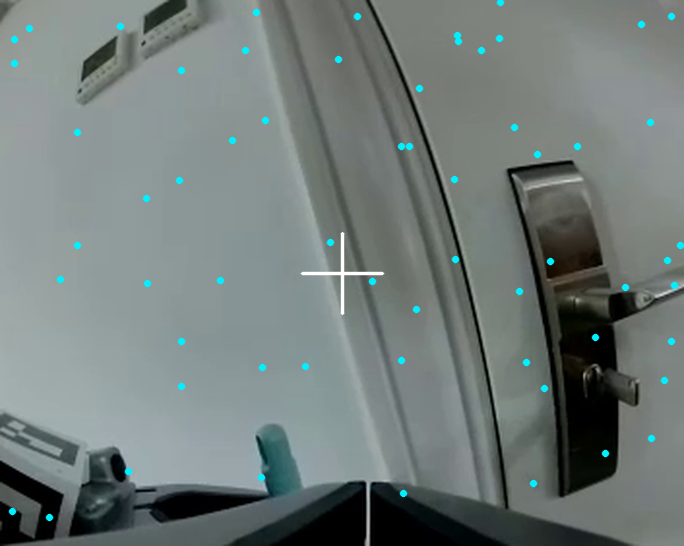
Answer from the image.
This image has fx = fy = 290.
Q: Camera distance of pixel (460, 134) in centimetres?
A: 24.3 centimetres.
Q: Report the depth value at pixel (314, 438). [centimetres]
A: 24.5 centimetres.
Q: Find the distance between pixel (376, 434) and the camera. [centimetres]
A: 21.3 centimetres.
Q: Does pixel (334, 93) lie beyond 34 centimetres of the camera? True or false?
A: False.
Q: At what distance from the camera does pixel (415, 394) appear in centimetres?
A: 21.7 centimetres.
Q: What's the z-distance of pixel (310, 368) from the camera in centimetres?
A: 25.0 centimetres.
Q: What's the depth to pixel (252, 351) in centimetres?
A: 25.9 centimetres.
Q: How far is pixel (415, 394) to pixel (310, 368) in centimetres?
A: 9.4 centimetres.
